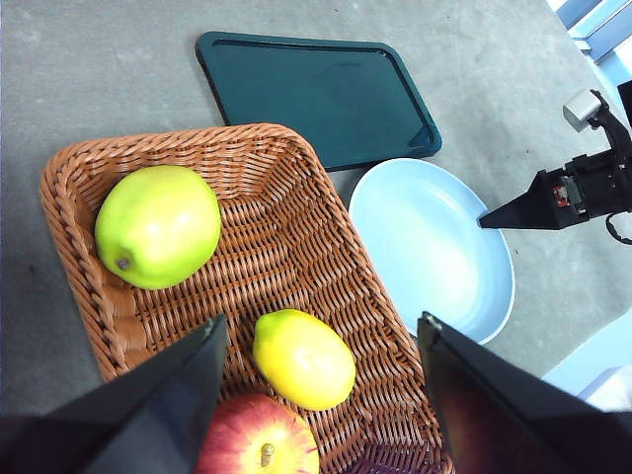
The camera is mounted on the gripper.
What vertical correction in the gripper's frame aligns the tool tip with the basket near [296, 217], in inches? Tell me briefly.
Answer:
It's 1.7 inches down in the gripper's frame.
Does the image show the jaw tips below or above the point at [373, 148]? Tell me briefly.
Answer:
The jaw tips appear below the point at [373, 148] in the image.
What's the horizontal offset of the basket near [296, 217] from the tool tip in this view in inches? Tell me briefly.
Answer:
Around 0.9 inches left.
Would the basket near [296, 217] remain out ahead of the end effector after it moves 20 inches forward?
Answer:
No.
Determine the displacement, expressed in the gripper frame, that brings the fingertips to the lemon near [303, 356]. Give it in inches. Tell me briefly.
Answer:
Approximately 0.5 inches left, 3.9 inches down and 4.9 inches forward.
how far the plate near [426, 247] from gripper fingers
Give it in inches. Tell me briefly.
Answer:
The gap is 14.1 inches.
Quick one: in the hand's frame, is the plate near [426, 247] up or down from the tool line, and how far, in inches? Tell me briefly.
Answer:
Go 4.1 inches down.
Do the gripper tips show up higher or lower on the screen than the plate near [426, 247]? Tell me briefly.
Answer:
The gripper tips are lower in the photo.
